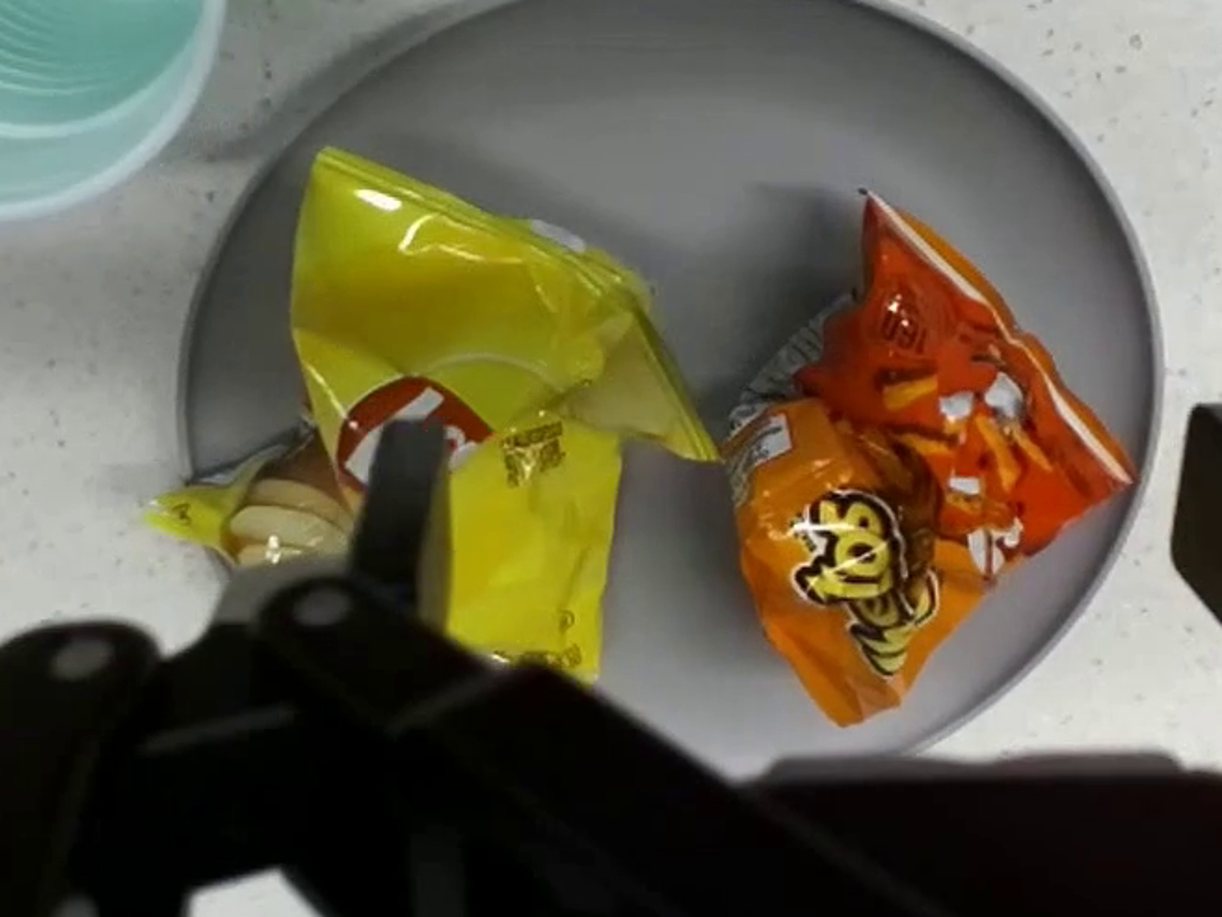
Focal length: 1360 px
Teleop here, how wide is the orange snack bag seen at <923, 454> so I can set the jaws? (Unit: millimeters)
91 mm
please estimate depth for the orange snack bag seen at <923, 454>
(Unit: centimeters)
31 cm
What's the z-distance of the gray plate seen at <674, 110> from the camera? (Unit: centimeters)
34 cm
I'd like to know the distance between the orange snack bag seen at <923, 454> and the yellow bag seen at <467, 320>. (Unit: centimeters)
11 cm
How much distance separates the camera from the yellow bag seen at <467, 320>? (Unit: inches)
12 in
